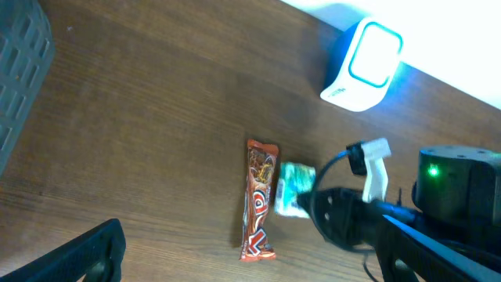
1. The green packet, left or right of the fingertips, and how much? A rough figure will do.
right by 3 inches
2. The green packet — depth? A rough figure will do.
15 inches
